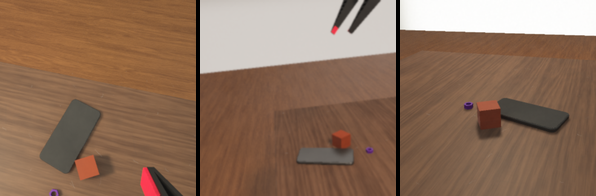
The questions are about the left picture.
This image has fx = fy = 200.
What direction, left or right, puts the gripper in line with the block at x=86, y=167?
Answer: Right.
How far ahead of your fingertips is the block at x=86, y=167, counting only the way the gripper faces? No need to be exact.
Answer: 21 centimeters.
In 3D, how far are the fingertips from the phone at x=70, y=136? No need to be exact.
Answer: 31 centimeters.
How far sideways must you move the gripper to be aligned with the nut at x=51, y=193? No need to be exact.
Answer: 4 centimeters left.
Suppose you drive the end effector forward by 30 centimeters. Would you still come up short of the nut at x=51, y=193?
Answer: No.
